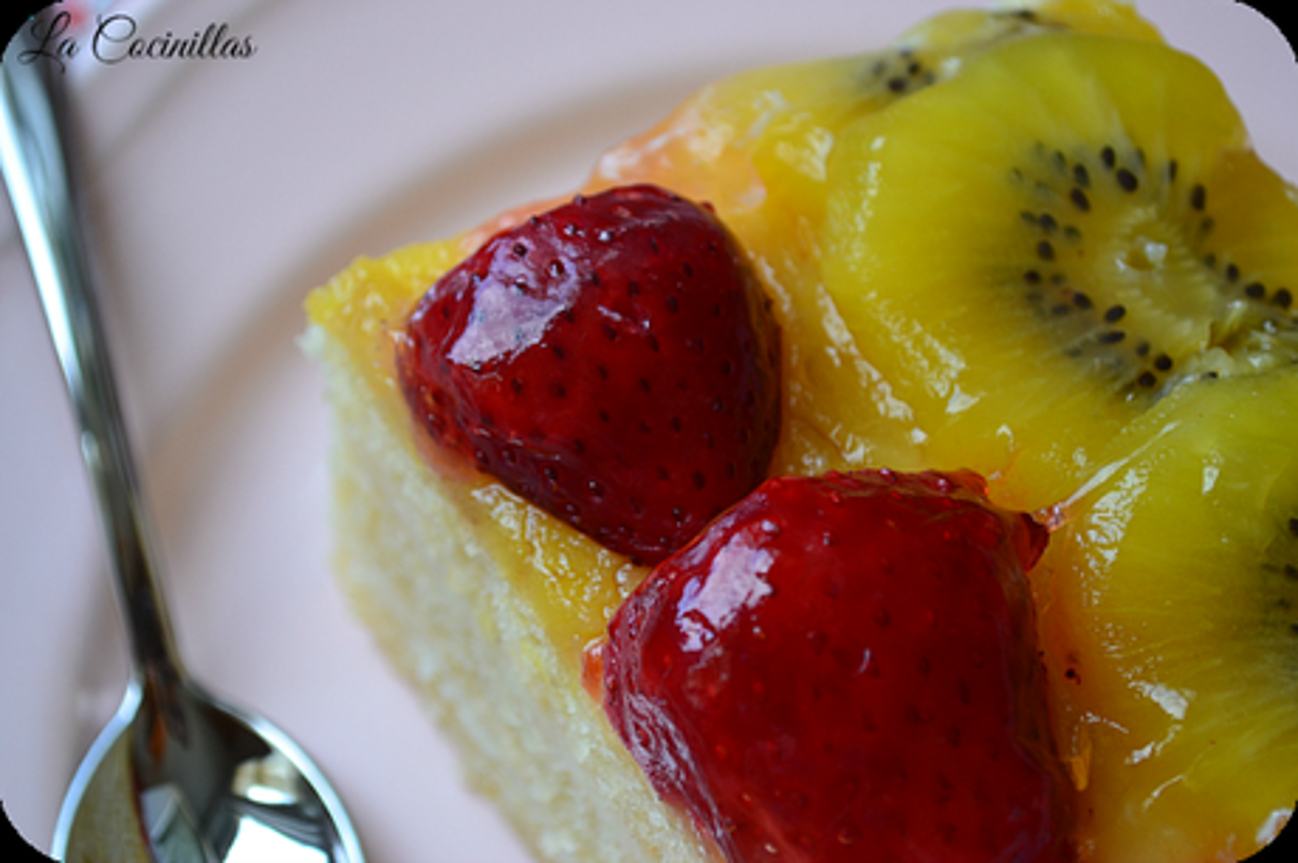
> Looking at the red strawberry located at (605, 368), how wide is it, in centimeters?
2.8 centimeters.
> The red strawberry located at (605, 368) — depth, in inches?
4.7 inches.
